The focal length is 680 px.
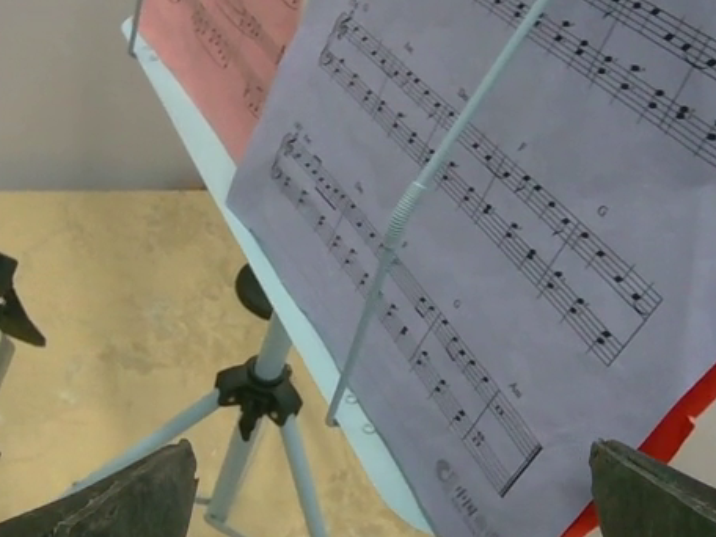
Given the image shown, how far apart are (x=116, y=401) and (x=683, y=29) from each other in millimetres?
702

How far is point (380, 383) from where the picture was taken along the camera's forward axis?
0.235m

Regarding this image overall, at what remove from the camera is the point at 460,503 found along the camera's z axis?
0.663 ft

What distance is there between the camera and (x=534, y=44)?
0.606 ft

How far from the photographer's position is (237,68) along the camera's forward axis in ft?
1.131

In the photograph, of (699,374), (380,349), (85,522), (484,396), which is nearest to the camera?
(85,522)

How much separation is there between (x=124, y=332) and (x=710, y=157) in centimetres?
75.1

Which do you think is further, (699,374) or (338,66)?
(338,66)

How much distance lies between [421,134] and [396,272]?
0.046 metres

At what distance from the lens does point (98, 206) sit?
0.932m

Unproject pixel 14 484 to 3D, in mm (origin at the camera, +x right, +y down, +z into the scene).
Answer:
(-318, 202, 646)

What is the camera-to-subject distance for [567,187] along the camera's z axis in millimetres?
176

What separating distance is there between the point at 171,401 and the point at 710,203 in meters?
0.692

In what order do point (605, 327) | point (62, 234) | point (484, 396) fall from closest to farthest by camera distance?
point (605, 327)
point (484, 396)
point (62, 234)

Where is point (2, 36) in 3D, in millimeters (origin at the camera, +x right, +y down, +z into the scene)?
(-398, -259, 796)

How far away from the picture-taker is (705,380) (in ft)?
0.480

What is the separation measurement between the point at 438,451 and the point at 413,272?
5.8cm

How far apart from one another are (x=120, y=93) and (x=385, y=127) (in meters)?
0.747

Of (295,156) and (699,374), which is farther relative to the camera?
(295,156)

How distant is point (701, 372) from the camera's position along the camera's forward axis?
145mm

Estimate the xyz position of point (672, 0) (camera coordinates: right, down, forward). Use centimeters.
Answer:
(7.1, -6.0, 14.9)

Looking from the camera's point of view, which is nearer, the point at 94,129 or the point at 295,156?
the point at 295,156

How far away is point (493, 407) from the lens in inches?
7.63
